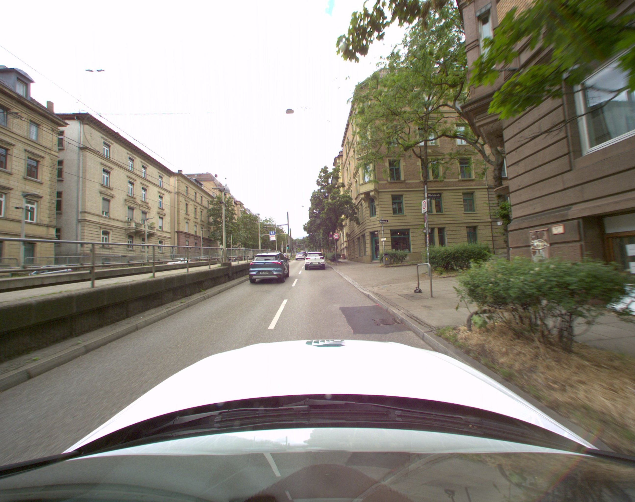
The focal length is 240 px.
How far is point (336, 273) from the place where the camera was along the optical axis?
16.3 metres

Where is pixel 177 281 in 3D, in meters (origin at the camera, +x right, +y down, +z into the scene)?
(-4.39, 0.95, 7.24)

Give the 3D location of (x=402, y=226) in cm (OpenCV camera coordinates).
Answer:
(777, -217, 2289)

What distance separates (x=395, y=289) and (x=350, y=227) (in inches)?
1019

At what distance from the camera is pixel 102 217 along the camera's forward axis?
2626 cm

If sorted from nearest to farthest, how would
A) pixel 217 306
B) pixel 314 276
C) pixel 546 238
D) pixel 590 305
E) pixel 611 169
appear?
pixel 590 305 < pixel 611 169 < pixel 546 238 < pixel 217 306 < pixel 314 276

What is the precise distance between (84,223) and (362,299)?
101 ft

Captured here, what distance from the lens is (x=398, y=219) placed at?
22944 millimetres

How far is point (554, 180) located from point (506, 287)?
188 inches

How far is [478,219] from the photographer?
76.3 feet

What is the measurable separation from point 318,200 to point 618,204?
73.2ft

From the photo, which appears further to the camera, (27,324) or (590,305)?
(27,324)

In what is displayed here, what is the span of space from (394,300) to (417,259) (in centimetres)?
1774

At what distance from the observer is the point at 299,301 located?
7412 millimetres

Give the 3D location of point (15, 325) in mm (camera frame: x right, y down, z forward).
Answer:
(-4192, 1025, 3245)

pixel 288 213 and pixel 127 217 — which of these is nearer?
pixel 127 217

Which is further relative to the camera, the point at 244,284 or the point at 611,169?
the point at 244,284

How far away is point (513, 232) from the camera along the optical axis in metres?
6.57

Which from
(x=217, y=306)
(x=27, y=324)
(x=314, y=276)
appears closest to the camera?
(x=27, y=324)

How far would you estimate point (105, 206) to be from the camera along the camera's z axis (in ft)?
88.5

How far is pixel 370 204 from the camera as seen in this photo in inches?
940

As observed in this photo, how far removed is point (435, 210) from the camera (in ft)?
76.1

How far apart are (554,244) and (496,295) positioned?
163 inches
